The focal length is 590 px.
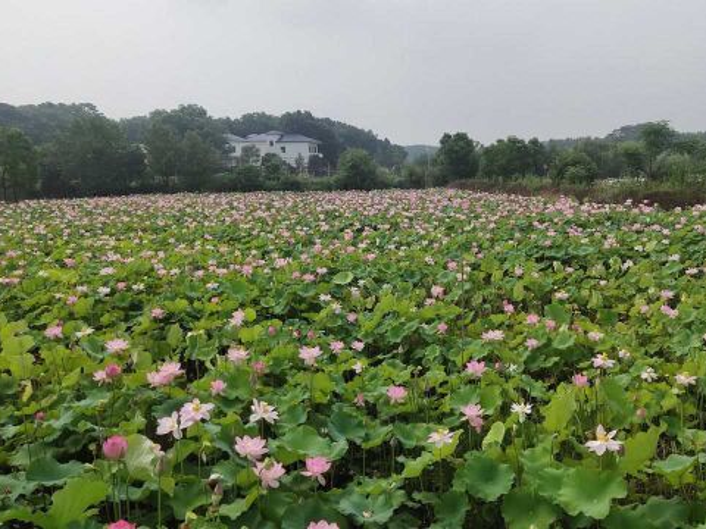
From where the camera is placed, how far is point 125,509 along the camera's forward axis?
7.36ft

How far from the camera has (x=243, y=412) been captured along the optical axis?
2.78m

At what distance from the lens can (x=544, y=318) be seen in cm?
436

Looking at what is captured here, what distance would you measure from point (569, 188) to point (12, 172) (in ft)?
88.2

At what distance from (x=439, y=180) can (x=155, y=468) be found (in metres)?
38.0

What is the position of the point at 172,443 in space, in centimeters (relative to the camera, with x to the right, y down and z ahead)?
(-82, 81, 276)

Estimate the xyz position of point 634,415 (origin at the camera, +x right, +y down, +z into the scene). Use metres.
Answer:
(1.15, 0.62, 2.38)

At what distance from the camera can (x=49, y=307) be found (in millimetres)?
4950

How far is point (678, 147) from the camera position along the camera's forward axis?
47.0 m

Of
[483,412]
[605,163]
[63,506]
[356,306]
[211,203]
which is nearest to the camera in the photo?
[63,506]

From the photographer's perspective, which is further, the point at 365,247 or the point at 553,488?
the point at 365,247

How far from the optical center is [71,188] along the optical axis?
116ft

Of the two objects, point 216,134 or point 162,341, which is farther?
point 216,134

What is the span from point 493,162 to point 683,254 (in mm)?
26294

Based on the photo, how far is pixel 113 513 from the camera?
7.33ft

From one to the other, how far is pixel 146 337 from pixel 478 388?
2.28 meters

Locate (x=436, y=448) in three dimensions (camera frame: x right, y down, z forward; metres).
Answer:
(0.31, 0.68, 2.19)

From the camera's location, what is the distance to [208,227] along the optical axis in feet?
36.0

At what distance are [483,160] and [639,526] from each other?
3320cm

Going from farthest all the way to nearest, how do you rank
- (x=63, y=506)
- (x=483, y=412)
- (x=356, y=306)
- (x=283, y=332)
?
(x=356, y=306) → (x=283, y=332) → (x=483, y=412) → (x=63, y=506)

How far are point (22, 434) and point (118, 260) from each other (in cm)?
426

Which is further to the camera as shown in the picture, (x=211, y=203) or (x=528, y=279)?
(x=211, y=203)

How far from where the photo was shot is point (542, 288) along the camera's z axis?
17.5 feet
